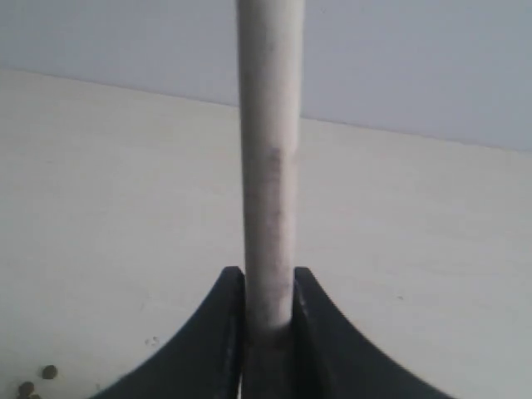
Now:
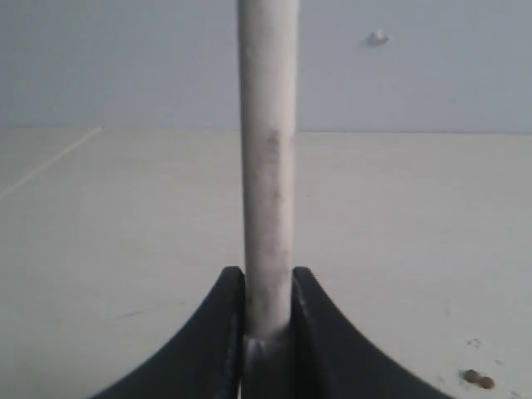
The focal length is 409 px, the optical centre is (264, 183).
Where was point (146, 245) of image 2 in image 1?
out of view
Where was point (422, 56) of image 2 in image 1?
[199, 16]
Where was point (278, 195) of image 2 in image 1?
moved
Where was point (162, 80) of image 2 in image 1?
out of view
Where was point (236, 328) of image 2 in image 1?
on the gripper
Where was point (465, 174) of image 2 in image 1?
[226, 151]
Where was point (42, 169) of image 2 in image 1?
out of view
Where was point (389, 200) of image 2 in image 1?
[141, 174]
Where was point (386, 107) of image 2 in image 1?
[167, 66]
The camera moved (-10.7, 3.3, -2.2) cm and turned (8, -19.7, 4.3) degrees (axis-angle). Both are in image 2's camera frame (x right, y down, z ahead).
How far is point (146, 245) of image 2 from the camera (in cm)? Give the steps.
In image 1: out of view, so can't triangulate
Estimated depth ≈ 43.8 cm
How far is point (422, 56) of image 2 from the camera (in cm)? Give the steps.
In image 1: (199, 16)
Lens distortion: small
Without the rotation = (199, 16) rotated by (-8, 19.7, -4.3) degrees = (331, 80)
Parallax in x = 331 - 422 = -91 px
Pixels from centre = 331 - 264 = 67 px
Depth = (focal length · move right - pixels from centre · move ahead) / parallax = (409 · (-10.7) - 67 · (-2.2)) / (-91) = (-4376.3 - (-147.4)) / (-91) = -4228.9 / (-91) = 46.5 cm
